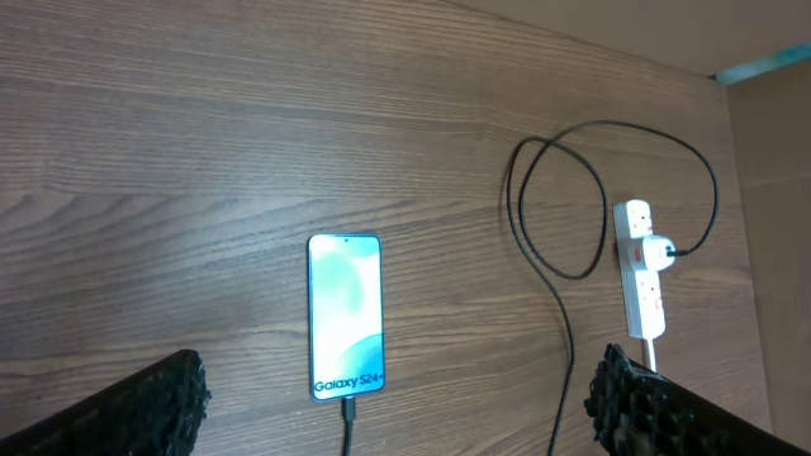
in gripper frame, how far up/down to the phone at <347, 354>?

down: 8.5 in

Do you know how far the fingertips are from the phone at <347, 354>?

12.9 in

